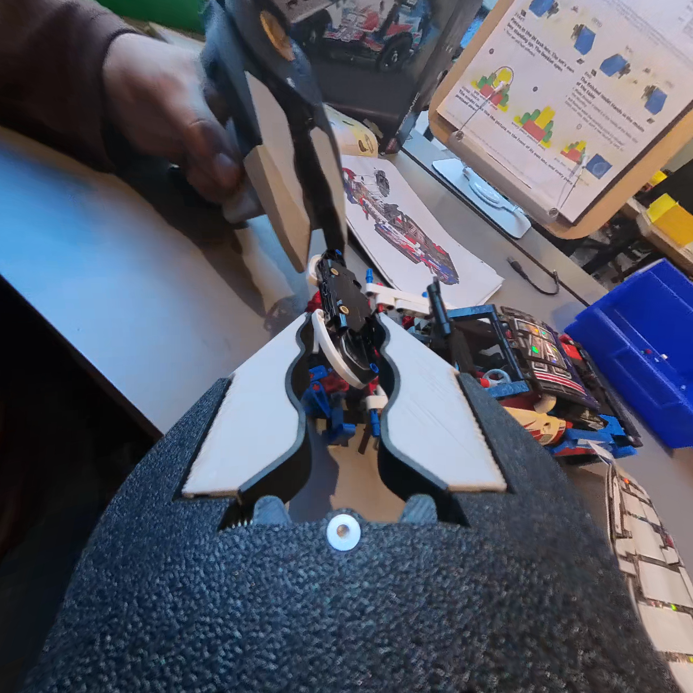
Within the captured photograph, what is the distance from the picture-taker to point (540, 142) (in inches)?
17.74

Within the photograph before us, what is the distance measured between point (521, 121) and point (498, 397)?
19.53 inches

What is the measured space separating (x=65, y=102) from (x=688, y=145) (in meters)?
7.319

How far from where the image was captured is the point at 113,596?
4.7 cm

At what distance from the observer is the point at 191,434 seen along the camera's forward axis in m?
0.075

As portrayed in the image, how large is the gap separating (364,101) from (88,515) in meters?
0.596

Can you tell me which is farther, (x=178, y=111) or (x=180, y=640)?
(x=178, y=111)

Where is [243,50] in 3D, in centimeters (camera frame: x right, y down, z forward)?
(-5.4, -15.5, 15.2)

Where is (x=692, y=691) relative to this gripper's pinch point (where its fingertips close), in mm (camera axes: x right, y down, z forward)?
(207, 220, 21)

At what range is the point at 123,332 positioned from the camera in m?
0.164

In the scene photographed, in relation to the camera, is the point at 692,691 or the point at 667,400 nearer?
the point at 692,691

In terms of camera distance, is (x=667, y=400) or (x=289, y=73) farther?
(x=667, y=400)

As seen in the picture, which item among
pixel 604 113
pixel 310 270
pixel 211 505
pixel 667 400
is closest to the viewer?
pixel 211 505

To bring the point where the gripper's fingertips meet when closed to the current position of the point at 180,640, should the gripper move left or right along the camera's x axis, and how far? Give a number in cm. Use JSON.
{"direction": "left", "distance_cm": 2.2}

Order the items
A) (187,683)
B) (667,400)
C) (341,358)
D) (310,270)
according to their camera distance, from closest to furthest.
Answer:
1. (187,683)
2. (341,358)
3. (310,270)
4. (667,400)

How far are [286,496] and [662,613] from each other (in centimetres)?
29.3

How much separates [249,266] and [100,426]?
6.18 inches

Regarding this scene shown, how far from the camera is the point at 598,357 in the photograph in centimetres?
38.4

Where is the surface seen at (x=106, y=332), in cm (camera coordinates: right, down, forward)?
(-13.2, -0.8, 16.0)

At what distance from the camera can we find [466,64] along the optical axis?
0.448 meters

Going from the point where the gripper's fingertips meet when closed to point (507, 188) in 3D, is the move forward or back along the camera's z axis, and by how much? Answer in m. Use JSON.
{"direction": "forward", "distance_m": 0.316}

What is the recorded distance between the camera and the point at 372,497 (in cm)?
17.4

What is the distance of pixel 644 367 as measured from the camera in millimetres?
346

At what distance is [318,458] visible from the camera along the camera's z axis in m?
0.172

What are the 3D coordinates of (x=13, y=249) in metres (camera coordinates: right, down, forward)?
(-0.186, -0.054, 0.162)

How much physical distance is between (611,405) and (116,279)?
0.401 metres

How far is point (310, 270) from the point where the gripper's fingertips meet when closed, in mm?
34
